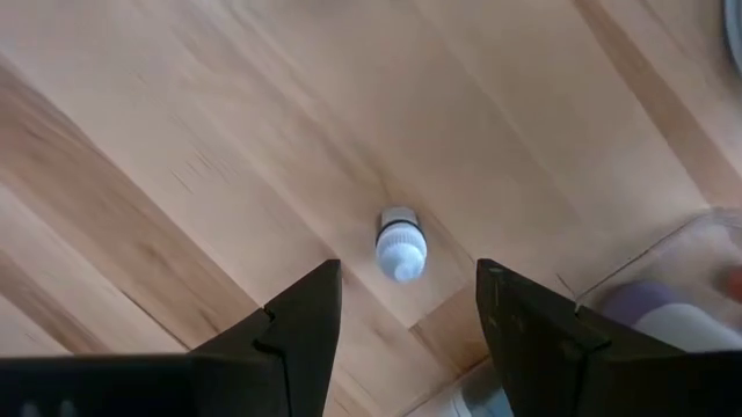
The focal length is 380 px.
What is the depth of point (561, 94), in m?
0.15
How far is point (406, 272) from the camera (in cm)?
12.3
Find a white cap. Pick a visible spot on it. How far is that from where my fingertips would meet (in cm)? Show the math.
Where the fingertips would meet: at (412, 273), depth ≈ 10.9 cm
White cap: at (400, 243), depth ≈ 12.4 cm
Forward = object depth − fingertip depth = 12.4 − 10.9 = 1.5 cm
Right of the fingertips ≈ -0.3 cm
Down from the fingertips ≈ -0.7 cm
Total distance = √(forward² + right² + down²) = √(1.5² + (-0.3)² + (-0.7)²) = 1.7 cm
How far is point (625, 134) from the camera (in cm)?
15.1
